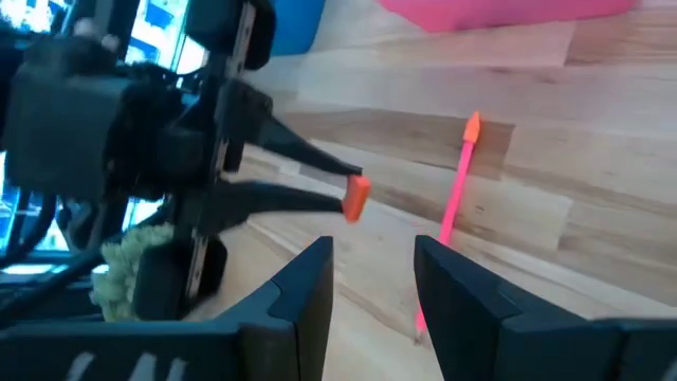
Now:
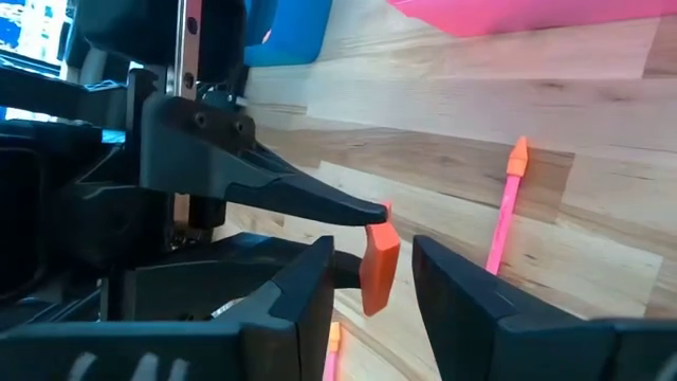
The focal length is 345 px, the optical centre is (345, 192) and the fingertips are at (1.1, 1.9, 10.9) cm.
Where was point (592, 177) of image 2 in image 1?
[527, 141]
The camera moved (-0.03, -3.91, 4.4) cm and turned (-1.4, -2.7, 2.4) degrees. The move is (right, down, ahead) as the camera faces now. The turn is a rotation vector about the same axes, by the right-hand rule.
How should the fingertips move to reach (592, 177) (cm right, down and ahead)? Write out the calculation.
Same point in image 1: (527, 141)
Lens distortion: small
With the camera's turn undone = (527, 141) rotated by (1.4, 2.7, -2.4) degrees = (547, 123)
Disparity in y = 123 - 177 = -54 px
Pixels from centre = 123 - 192 = -69 px
Depth = (focal length × move down - pixels from centre × move ahead) / disparity = (345 × (-3.91) - (-69) × 4.4) / (-54) = (-1348.95 - (-303.6)) / (-54) = -1045.35 / (-54) = 19.4 cm
Right of the camera ≈ 14.1 cm
Down from the camera ≈ -0.9 cm
From the fingertips = (right, down, depth) - fingertips = (14.1, -0.9, 19.4) - (1.1, 1.9, 10.9) = (13.0, -2.8, 8.5) cm
Would the fingertips close on that exact spot? no
